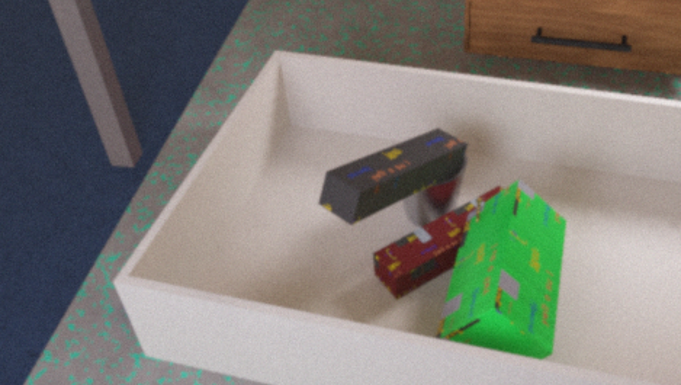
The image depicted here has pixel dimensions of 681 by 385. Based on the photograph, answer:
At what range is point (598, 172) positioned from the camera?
3.074 feet

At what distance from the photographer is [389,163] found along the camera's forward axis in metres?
0.763

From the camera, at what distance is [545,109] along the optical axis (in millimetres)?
901

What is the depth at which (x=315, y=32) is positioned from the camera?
123.8 cm

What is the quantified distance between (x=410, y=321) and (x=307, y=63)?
1.221 ft

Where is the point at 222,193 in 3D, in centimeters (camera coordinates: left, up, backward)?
(13.7, -0.1, -88.9)

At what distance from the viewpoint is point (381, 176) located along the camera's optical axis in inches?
28.95

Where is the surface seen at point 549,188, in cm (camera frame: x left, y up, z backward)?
(-26.4, 0.5, -92.4)

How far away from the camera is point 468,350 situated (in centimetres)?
62.9

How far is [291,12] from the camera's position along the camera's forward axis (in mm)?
1293

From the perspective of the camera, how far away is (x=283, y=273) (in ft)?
2.830

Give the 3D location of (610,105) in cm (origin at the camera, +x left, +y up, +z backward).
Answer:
(-32.4, 10.4, -86.6)

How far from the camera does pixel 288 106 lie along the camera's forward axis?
1037 mm
